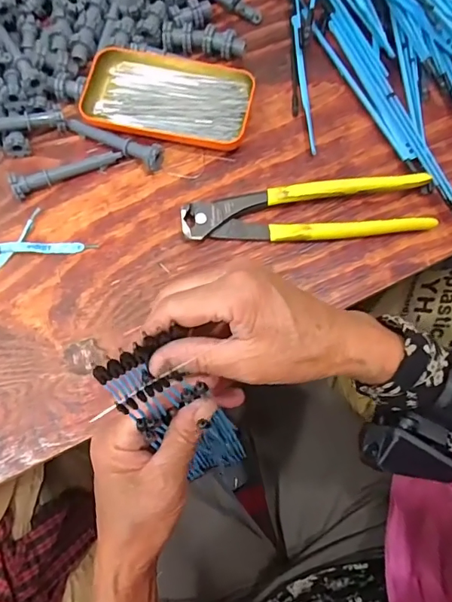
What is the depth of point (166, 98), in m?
0.40
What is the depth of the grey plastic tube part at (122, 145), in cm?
39.8
